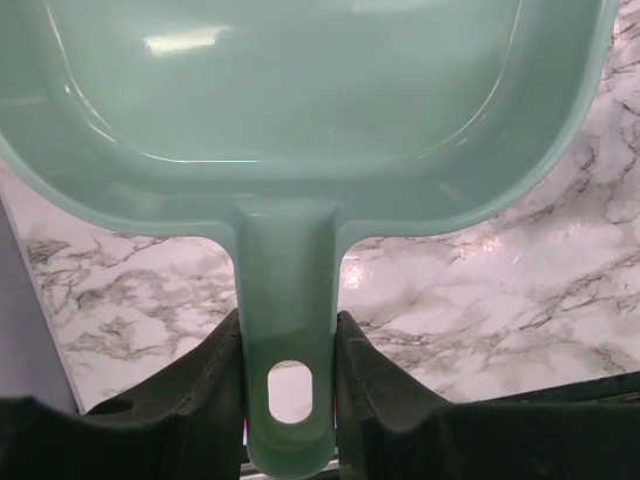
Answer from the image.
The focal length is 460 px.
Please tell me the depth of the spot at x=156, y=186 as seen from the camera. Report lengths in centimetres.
12.0 cm
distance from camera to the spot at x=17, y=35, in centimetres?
10.6 cm
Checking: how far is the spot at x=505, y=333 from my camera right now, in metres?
0.421 m
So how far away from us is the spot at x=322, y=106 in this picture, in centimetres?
12.3 cm
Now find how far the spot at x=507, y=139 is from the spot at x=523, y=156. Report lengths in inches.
0.3 in
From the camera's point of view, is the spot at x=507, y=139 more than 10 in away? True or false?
false
